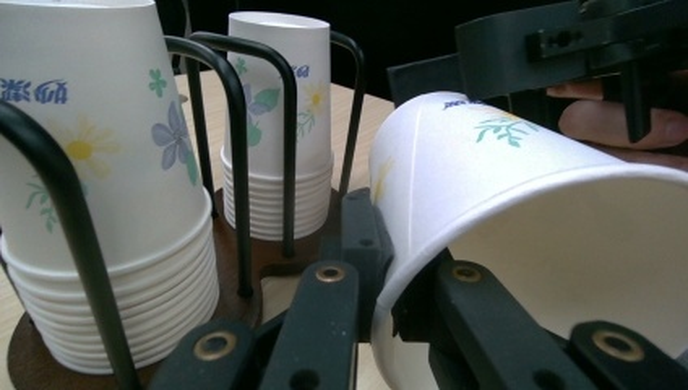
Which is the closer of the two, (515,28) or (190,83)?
(515,28)

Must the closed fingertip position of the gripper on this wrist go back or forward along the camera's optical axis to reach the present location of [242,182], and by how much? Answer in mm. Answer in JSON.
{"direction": "forward", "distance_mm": 36}

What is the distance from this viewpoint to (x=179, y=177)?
127 millimetres

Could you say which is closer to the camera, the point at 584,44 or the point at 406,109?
the point at 584,44

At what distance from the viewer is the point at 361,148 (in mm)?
386

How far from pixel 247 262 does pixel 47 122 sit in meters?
0.101

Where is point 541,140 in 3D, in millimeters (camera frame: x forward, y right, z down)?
(76, 42, -12)

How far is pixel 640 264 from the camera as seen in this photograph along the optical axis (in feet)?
0.306

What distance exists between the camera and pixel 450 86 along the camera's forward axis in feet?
0.554

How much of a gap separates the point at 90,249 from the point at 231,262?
115 mm

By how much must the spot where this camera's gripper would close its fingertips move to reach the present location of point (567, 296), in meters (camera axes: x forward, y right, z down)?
(0.003, 0.065, 0.026)

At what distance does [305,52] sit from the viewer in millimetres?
176

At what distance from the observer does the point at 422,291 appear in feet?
0.252

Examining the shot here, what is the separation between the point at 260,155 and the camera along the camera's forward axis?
19.4cm

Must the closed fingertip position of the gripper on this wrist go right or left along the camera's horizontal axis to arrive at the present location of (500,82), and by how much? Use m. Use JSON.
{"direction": "right", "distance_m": 0.037}

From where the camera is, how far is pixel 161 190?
0.398 ft

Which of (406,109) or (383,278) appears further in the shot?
(406,109)

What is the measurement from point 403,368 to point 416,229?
0.038 meters

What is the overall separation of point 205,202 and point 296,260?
7.8cm

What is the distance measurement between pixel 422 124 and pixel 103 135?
9.4cm

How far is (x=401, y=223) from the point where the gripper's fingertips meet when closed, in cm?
3.3

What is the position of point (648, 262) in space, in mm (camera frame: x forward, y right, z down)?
(91, 79, 17)

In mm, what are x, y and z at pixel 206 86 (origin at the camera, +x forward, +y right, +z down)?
(502, -197, -155)

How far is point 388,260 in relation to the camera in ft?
0.251

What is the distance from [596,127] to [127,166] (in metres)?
0.201

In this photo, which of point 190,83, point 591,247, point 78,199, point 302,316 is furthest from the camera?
point 190,83

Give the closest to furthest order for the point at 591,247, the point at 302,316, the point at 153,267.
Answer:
the point at 302,316
the point at 591,247
the point at 153,267
